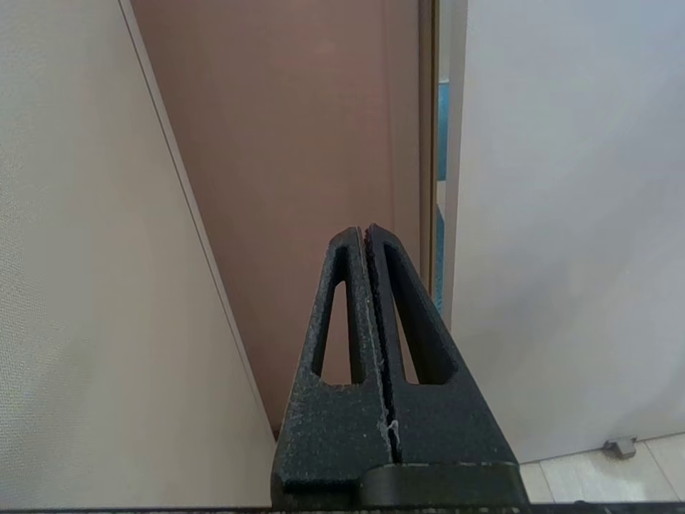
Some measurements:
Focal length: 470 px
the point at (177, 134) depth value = 56.8 centimetres
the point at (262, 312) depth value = 74.6 centimetres
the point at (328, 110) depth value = 56.8 centimetres
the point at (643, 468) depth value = 79.4 centimetres
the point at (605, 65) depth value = 43.6 centimetres
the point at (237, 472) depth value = 54.4 centimetres
